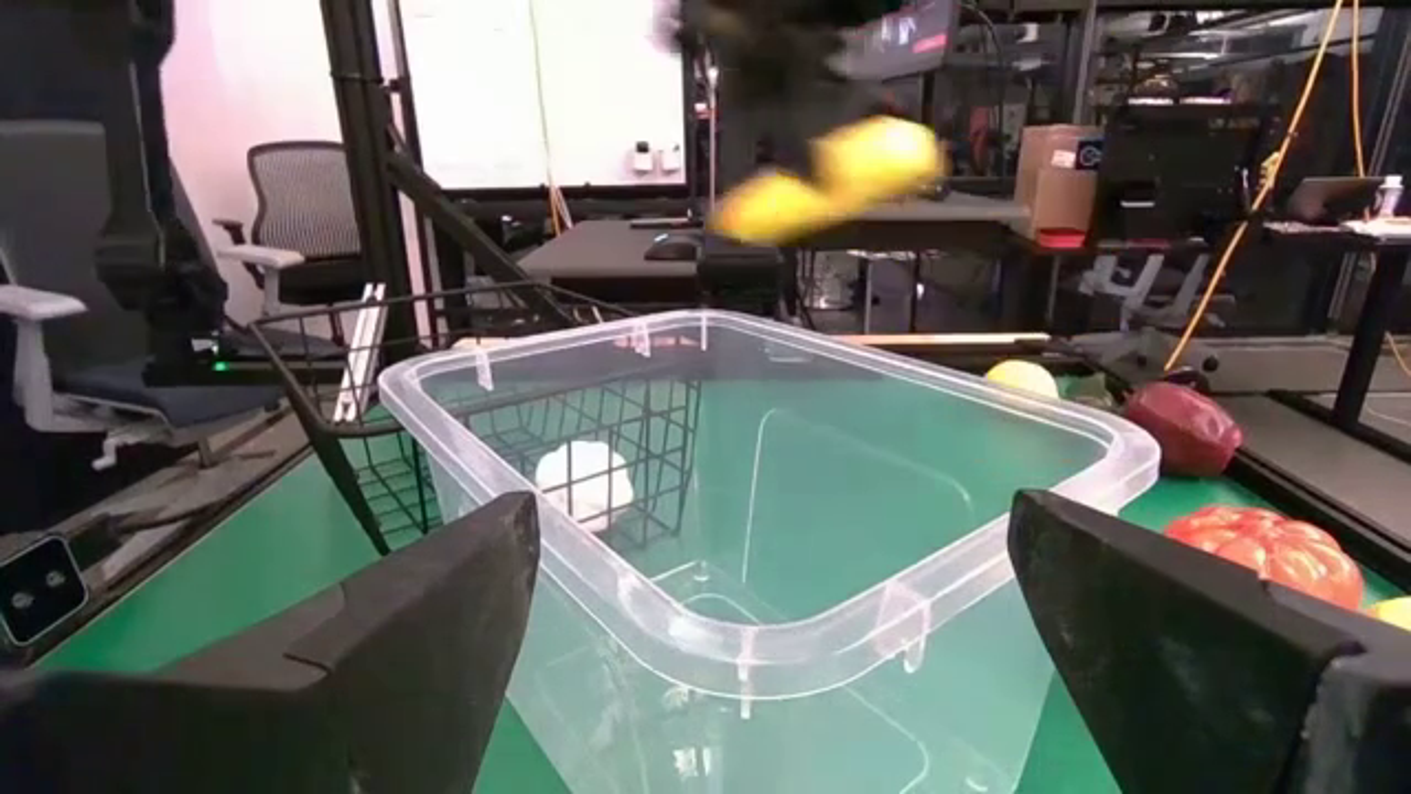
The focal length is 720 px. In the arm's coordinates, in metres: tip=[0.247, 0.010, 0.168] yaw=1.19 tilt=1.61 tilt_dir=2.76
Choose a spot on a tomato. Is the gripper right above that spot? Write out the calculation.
Tomato: at (1282, 548)
Where the gripper would land: below the picture
Offset right in the picture ≈ 0.255 m
Offset up in the picture ≈ 0.196 m
Picture right, in the arm's axes = (cos(yaw), sin(yaw)) = (cos(1.19), sin(1.19)) = (0.372, 0.928)
Picture up, in the arm's axes = (-sin(yaw), cos(yaw)) = (-0.928, 0.372)
Move = offset right · picture right + offset up · picture up = 0.255 · (0.372, 0.928) + 0.196 · (-0.928, 0.372) = (-0.087, 0.310) m
Goal = tip + move = (0.247, 0.010) + (-0.087, 0.310) = (0.160, 0.320) m
Distance to move = √((-0.087)² + 0.310²) = 0.322 m
Lined up (within 0.02 m)? 0.322 ≥ 0.02, so no
